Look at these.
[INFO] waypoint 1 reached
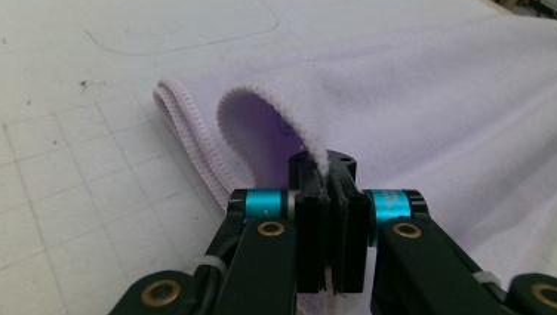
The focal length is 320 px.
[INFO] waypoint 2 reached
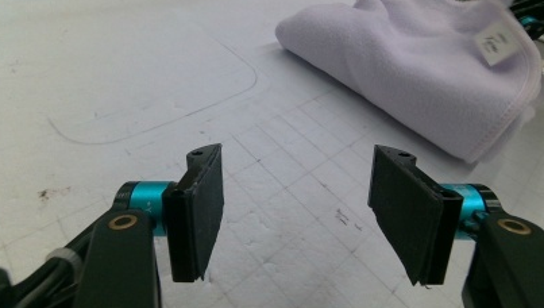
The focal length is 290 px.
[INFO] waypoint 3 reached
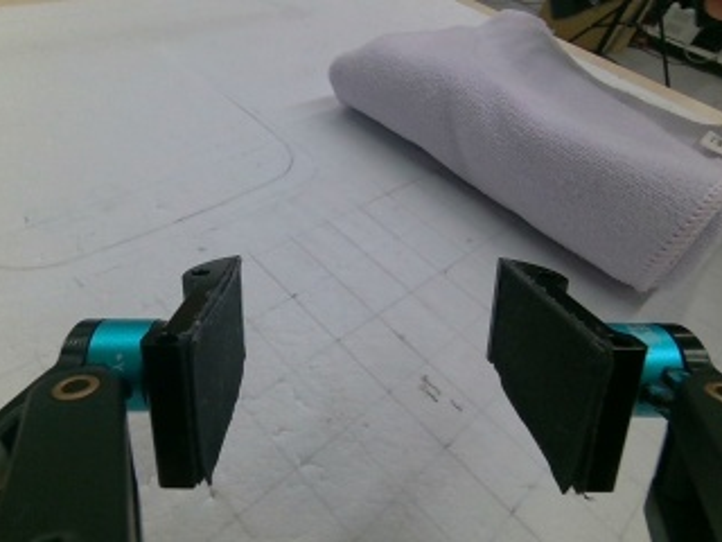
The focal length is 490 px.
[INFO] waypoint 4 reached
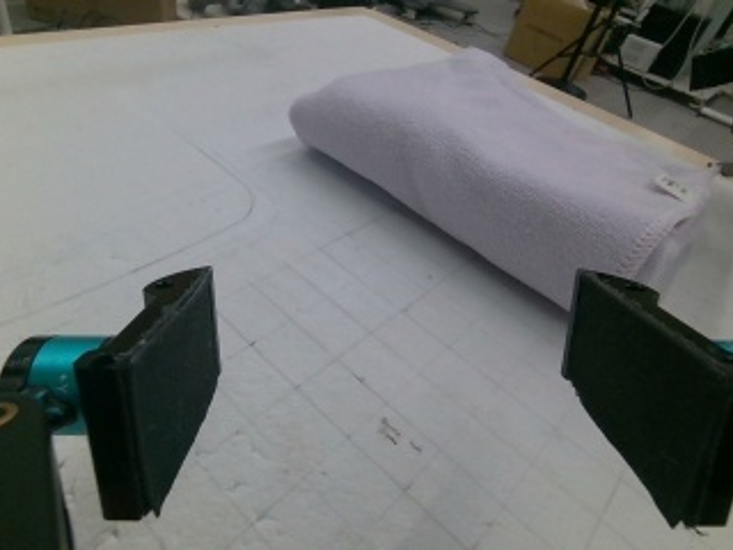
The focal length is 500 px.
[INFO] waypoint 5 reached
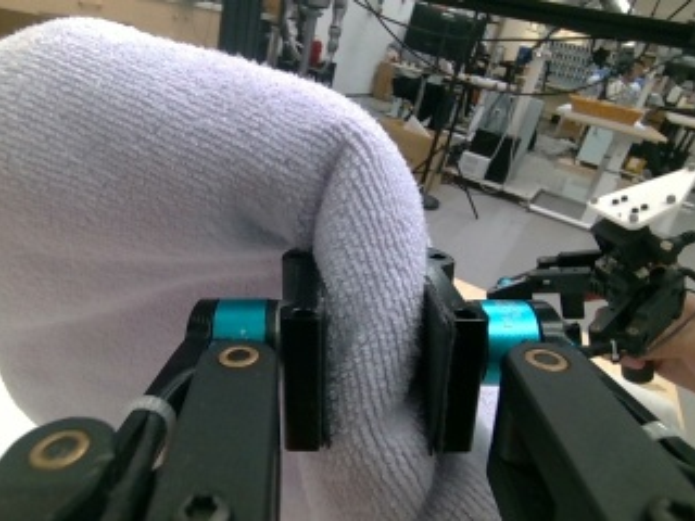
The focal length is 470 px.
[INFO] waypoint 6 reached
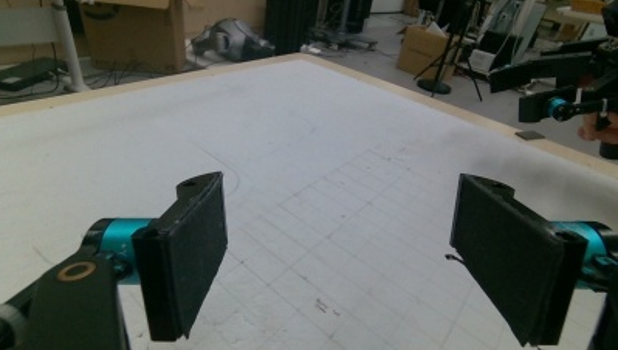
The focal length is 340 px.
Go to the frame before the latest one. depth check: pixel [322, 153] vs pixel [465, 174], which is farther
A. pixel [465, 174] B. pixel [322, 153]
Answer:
A. pixel [465, 174]
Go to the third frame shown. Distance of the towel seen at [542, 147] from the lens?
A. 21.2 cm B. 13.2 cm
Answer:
A. 21.2 cm
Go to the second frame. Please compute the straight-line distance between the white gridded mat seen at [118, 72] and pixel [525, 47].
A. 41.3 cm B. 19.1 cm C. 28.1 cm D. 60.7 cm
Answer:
C. 28.1 cm
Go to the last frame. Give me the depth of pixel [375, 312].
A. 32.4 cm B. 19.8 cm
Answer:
B. 19.8 cm
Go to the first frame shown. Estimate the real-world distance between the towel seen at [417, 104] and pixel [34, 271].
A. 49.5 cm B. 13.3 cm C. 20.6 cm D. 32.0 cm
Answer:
C. 20.6 cm
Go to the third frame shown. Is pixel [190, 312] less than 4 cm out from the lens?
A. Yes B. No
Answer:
B. No
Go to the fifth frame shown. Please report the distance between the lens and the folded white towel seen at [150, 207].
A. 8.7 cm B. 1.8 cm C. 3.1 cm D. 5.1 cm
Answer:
A. 8.7 cm
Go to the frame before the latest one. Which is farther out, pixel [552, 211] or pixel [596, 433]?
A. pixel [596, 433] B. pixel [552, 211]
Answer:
B. pixel [552, 211]
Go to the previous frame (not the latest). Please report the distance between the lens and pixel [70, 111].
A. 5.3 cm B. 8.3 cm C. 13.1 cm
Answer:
B. 8.3 cm
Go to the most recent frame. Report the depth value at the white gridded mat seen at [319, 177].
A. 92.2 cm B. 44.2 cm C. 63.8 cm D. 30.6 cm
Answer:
D. 30.6 cm
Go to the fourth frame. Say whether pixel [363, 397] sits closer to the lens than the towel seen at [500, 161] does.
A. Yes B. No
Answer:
A. Yes
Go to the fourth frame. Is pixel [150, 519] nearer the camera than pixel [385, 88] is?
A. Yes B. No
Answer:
A. Yes
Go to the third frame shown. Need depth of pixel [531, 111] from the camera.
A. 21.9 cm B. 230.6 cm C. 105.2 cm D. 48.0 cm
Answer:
A. 21.9 cm
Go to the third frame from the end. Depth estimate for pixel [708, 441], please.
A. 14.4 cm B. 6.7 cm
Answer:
B. 6.7 cm
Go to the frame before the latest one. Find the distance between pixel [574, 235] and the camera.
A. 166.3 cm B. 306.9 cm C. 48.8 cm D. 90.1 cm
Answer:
B. 306.9 cm
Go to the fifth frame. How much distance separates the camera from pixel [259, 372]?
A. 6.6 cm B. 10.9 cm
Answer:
A. 6.6 cm
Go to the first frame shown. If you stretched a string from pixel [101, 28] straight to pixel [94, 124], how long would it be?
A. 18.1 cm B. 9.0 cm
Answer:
B. 9.0 cm
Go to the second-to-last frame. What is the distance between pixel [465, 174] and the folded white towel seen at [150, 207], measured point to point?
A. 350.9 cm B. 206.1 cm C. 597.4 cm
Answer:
A. 350.9 cm
